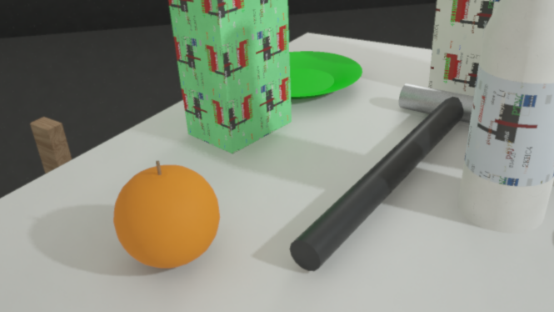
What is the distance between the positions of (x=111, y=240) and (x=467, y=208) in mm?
271

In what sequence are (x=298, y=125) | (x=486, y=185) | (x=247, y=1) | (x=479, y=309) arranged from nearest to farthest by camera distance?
(x=479, y=309) < (x=486, y=185) < (x=247, y=1) < (x=298, y=125)

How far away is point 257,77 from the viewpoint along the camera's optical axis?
0.503 meters

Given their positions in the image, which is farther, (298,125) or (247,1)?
(298,125)

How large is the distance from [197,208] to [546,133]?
230 millimetres

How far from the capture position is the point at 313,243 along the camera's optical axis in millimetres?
353

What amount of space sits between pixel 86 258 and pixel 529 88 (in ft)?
1.059

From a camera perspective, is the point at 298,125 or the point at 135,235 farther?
the point at 298,125

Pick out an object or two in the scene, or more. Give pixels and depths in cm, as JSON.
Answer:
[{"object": "box", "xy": [232, 46], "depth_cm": 46.6}, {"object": "hammer", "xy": [382, 173], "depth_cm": 42.3}]

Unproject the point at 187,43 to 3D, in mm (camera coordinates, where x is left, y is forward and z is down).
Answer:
(83, 489, -104)

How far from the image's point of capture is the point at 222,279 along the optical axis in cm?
36.0

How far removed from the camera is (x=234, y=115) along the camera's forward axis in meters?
0.496

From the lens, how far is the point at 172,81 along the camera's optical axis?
285.7 cm

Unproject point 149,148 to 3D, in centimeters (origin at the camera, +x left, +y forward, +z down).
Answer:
(12.9, 52.9, -0.7)

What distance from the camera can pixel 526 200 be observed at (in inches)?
14.91

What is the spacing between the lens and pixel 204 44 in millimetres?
472

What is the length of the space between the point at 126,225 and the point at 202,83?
19.7cm

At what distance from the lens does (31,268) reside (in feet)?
1.238
